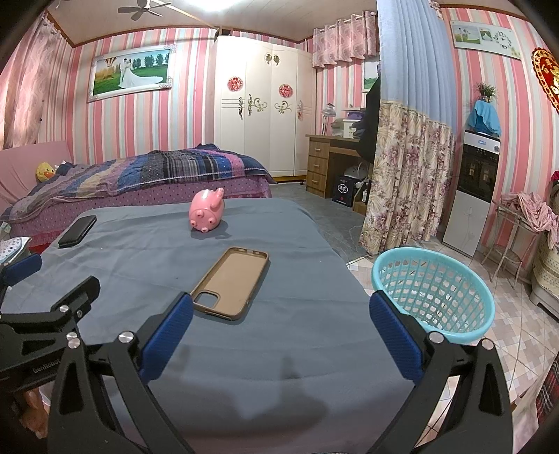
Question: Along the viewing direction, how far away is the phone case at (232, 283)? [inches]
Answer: 11.7

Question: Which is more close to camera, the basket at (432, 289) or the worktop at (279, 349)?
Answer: worktop

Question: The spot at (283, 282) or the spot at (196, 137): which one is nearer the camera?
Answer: spot at (283, 282)

